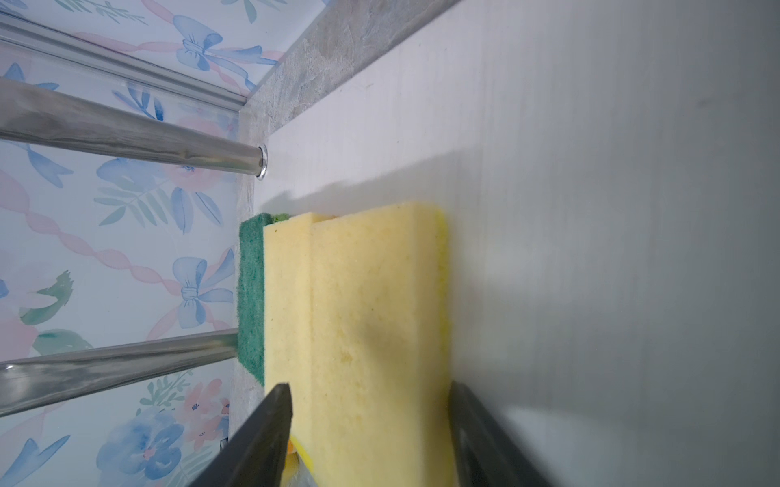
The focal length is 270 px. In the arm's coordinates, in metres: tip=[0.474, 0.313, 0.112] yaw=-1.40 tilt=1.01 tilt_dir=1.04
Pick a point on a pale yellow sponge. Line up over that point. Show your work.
Pale yellow sponge: pixel (380, 330)
Spot straight below the gripper: (380, 394)
Offset right in the picture ≈ 0.001 m
Offset up in the picture ≈ 0.021 m
Picture right, in the arm's axes = (cos(yaw), sin(yaw)) = (cos(-1.40), sin(-1.40)) = (0.170, -0.985)
Picture up, in the arm's axes = (-sin(yaw), cos(yaw)) = (0.985, 0.170)
Move = offset right × picture right + offset up × picture up = 0.001 × (0.170, -0.985) + 0.021 × (0.985, 0.170) = (0.021, 0.003) m
Goal = tip + move = (0.474, 0.313) + (0.021, 0.003) = (0.495, 0.316) m
Distance to move = √(0.021² + 0.003²) = 0.021 m
Already lined up (within 0.02 m)? 0.021 ≥ 0.02, so no
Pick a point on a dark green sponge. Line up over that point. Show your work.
Dark green sponge: pixel (250, 289)
Spot straight below the gripper: (380, 394)
Offset right in the picture ≈ -0.152 m
Offset up in the picture ≈ 0.029 m
Picture right, in the arm's axes = (cos(yaw), sin(yaw)) = (cos(-1.40), sin(-1.40)) = (0.170, -0.985)
Picture up, in the arm's axes = (-sin(yaw), cos(yaw)) = (0.985, 0.170)
Move = offset right × picture right + offset up × picture up = -0.152 × (0.170, -0.985) + 0.029 × (0.985, 0.170) = (0.003, 0.155) m
Goal = tip + move = (0.474, 0.313) + (0.003, 0.155) = (0.477, 0.468) m
Distance to move = √(0.003² + 0.155²) = 0.155 m
Already lined up (within 0.02 m)? 0.155 ≥ 0.02, so no
